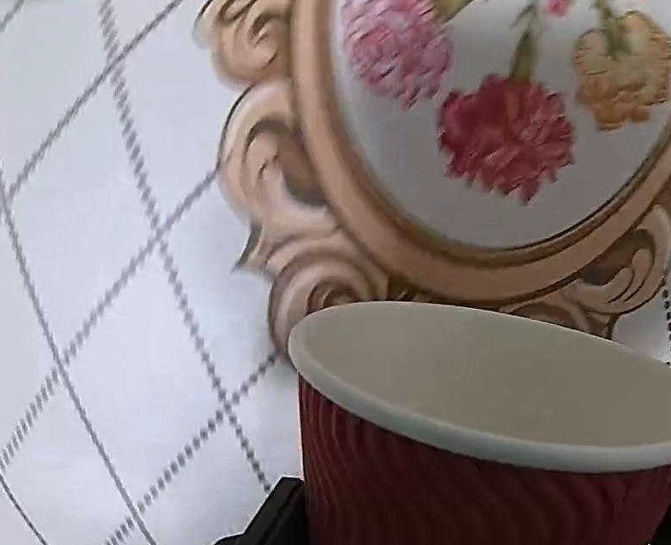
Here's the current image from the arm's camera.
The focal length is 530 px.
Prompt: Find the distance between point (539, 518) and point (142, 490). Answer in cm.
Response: 17.3

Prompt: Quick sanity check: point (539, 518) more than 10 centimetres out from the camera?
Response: No.

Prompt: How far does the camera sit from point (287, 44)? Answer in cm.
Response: 16.8

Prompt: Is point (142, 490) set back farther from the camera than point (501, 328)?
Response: Yes.

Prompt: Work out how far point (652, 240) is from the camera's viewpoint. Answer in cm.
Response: 17.9

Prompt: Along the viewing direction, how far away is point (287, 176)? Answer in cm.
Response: 17.4

